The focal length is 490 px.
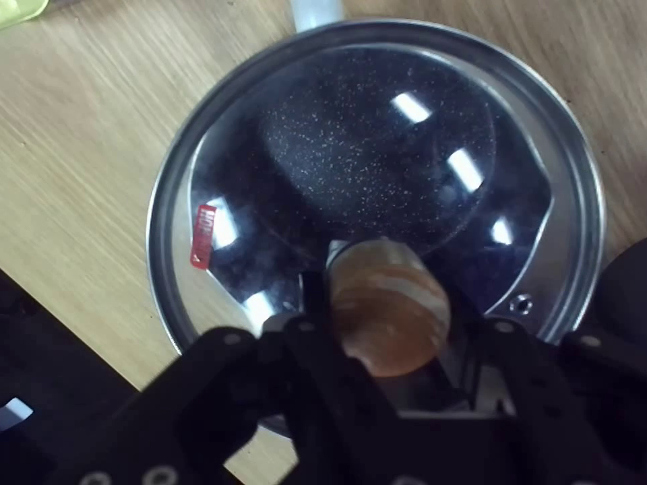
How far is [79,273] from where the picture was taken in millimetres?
383

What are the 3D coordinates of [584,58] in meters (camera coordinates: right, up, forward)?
(0.134, 0.095, 0.266)

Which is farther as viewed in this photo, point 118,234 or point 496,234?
point 118,234

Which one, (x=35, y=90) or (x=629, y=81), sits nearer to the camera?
(x=629, y=81)

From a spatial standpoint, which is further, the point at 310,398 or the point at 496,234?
the point at 496,234

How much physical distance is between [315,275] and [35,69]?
0.250 m

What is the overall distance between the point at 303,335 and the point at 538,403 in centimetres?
5.3

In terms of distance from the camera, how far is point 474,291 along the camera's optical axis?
219mm

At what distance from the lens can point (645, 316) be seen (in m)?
0.282

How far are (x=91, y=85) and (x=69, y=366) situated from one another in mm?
1624

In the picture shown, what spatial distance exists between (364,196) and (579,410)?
0.141 m

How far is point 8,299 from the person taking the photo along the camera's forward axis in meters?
1.454

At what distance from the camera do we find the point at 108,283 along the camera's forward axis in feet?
1.264

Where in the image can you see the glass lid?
[371, 182]

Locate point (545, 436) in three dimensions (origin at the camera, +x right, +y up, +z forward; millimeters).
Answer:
(36, -31, 82)

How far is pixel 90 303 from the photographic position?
400 millimetres

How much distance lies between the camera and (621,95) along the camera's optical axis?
0.898 feet

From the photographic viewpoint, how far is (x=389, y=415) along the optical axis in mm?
88
